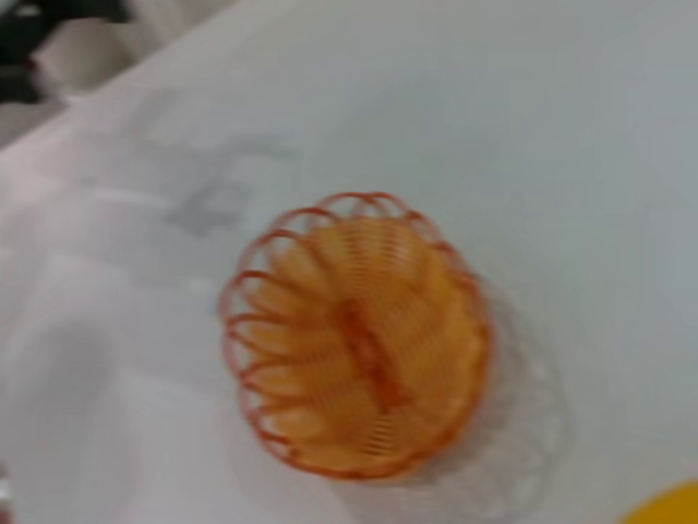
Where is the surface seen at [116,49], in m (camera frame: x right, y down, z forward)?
(-0.759, -0.677, 2.111)

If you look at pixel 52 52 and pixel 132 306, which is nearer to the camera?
pixel 132 306

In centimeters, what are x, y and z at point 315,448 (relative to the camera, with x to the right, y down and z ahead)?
(-2.0, 9.0, 32.2)

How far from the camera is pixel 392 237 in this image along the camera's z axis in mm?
363

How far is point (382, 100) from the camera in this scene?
1.696ft

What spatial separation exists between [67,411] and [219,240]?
5.87 inches

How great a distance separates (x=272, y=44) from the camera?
2.154 ft

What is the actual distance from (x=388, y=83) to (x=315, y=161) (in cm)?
9.4

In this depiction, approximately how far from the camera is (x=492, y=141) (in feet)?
1.430

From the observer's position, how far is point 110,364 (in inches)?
17.06

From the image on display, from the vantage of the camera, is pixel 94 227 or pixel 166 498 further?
pixel 94 227

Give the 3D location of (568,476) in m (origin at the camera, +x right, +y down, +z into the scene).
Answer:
(0.087, 0.088, 0.274)

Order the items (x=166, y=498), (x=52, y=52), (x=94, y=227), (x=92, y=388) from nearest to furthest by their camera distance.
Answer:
(x=166, y=498) → (x=92, y=388) → (x=94, y=227) → (x=52, y=52)

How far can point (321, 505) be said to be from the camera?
1.014 ft

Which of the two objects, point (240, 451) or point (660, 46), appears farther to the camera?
point (660, 46)

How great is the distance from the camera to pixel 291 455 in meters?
0.325

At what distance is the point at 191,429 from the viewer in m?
0.371

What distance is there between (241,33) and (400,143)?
1.038 feet

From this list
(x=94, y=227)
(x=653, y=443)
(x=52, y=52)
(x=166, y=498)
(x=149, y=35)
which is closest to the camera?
(x=653, y=443)

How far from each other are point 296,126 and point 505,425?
12.82 inches

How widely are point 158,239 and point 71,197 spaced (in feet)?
0.495

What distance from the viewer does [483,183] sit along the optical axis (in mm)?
413

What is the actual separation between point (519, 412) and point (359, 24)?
1.417 ft
